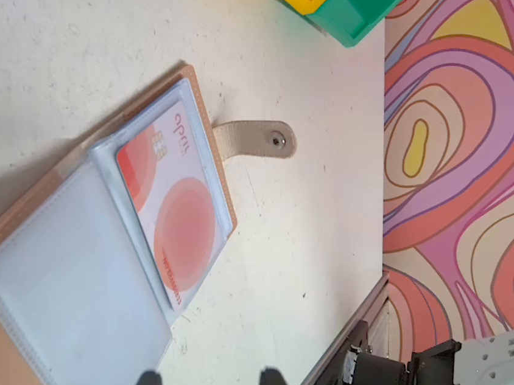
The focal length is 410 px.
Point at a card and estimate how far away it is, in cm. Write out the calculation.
Location: (160, 162)
Edges: (148, 125), (198, 285)
Size in pixels = √((198 - 148)² + (285 - 125)²) = 168 px
Actual size ≈ 8.6 cm
Depth = focal length · actual size / size in pixels = 410 · 8.6 / 168 = 21.0 cm
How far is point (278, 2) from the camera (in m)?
0.32
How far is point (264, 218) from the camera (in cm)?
31.0
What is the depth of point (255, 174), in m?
0.30
